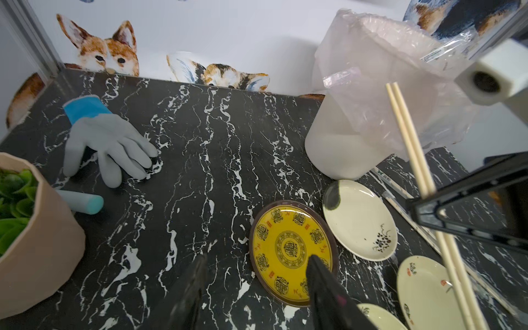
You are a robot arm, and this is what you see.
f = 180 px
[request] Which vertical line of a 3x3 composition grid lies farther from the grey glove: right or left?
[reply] Right
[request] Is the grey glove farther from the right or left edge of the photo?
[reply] Right
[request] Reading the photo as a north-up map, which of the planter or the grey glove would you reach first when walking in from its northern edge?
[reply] The grey glove
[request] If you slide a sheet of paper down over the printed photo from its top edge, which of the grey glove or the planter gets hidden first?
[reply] The grey glove
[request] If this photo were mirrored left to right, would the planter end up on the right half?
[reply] Yes
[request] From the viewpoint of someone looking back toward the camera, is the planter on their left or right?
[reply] Right
